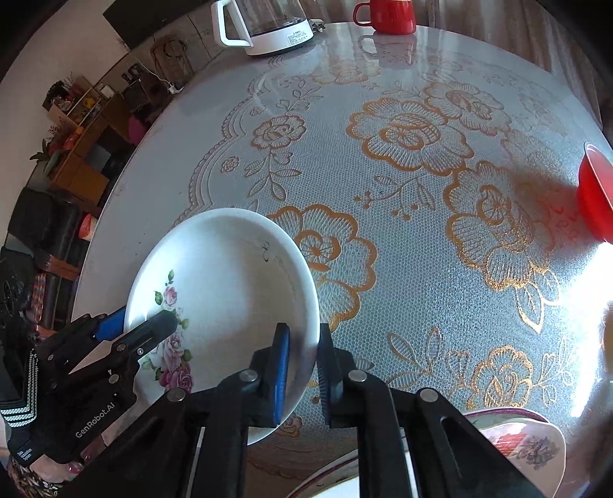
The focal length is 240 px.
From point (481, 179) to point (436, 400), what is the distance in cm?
17.1

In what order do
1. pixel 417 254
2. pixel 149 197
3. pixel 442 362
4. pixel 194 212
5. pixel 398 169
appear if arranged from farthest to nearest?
pixel 149 197 → pixel 194 212 → pixel 398 169 → pixel 417 254 → pixel 442 362

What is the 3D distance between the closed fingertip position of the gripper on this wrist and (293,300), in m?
0.02

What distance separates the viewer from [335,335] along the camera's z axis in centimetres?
13.5

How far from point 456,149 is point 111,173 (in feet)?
10.00

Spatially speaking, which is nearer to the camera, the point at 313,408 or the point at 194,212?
the point at 313,408

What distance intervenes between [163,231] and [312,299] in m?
0.17

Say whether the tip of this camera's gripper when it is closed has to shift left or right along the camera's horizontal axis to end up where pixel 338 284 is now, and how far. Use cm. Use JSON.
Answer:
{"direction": "right", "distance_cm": 2.1}

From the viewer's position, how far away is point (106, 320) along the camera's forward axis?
133 millimetres

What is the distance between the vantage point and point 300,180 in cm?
17.7

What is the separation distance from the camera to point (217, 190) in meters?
0.20

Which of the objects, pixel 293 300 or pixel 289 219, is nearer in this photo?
pixel 293 300

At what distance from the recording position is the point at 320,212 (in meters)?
0.16

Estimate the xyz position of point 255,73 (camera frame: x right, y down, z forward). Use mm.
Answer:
(-73, -308, 275)

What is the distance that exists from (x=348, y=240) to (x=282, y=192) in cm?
6.7

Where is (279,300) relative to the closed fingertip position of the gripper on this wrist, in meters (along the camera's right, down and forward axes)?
(-0.014, -0.016, 0.009)

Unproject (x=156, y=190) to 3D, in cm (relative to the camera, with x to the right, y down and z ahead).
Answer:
(-17.1, -9.1, 22.9)

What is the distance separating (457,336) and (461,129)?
7.37 inches

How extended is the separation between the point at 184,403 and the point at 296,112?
256 millimetres

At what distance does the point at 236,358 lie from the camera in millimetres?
144

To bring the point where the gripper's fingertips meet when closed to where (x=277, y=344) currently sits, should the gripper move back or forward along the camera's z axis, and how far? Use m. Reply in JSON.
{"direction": "back", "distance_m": 0.032}

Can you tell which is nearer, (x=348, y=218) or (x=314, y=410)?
(x=314, y=410)

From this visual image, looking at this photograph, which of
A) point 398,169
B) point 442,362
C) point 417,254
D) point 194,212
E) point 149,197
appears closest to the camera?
point 442,362

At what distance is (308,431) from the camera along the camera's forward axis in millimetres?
118

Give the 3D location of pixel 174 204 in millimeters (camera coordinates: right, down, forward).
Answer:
(-130, -64, 210)

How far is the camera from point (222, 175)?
0.20m

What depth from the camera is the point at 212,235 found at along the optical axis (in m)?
0.15
